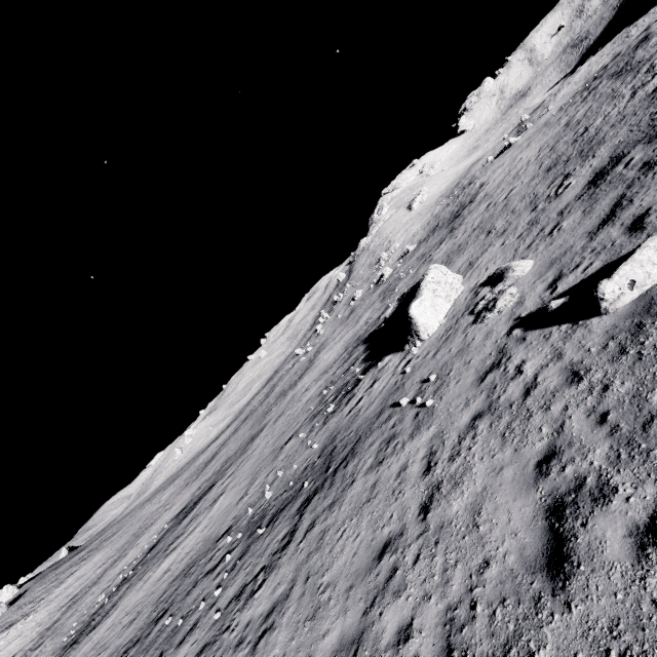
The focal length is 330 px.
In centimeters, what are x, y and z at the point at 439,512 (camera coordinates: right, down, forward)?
(245, 406, 723)

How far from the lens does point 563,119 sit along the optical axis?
1372 inches

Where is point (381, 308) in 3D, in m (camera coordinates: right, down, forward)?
(5.90, -2.24, 36.69)

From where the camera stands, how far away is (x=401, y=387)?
46.9 ft

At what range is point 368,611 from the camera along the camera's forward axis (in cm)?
668

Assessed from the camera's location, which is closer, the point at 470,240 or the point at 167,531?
the point at 470,240

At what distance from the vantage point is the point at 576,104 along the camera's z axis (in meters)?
35.4

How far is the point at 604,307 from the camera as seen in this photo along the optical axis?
26.2 feet

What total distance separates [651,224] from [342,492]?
1233 centimetres

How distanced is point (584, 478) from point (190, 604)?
15830 mm

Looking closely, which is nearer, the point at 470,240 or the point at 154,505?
the point at 470,240

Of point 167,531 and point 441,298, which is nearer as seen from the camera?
point 441,298

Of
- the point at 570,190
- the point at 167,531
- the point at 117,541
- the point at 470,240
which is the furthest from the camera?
the point at 117,541

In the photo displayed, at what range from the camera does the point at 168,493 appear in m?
51.6

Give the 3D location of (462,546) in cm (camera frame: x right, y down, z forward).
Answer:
(252, 410, 618)

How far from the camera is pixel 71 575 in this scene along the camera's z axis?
160 feet

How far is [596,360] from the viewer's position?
7.12 metres

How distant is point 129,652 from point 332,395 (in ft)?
51.5

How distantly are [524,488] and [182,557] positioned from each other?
2166 cm

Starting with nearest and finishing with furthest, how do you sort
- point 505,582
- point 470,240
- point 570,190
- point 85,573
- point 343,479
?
1. point 505,582
2. point 343,479
3. point 570,190
4. point 470,240
5. point 85,573

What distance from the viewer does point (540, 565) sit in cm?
494

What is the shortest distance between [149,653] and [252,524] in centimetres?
561

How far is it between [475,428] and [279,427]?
22.3 meters
